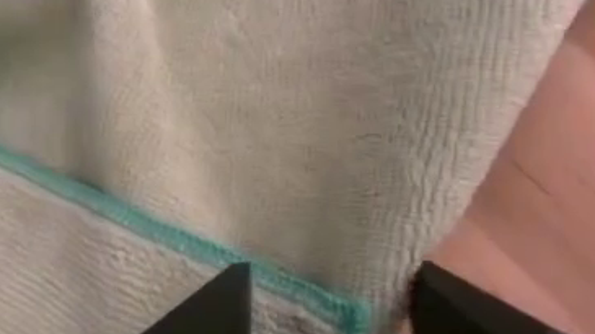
Depth to point [181, 65], please. Measure in inches.
5.6 inches.
the depth at point [558, 202] (inches)?
4.7 inches.
Please tell me the depth of point [533, 5] as seen from the camera. Measure in inches.
4.4 inches.
